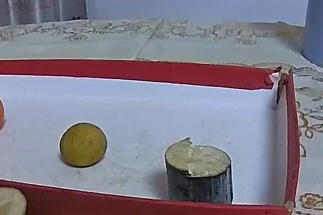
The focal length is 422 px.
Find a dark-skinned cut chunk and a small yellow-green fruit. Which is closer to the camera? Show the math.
Dark-skinned cut chunk: at (199, 173), depth ~ 21.2 cm
Small yellow-green fruit: at (82, 145), depth ~ 26.2 cm
Compare the depths: 21.2 < 26.2
Closer to the camera: dark-skinned cut chunk
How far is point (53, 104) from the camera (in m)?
0.360
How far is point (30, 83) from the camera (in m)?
0.381
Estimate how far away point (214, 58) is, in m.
0.486
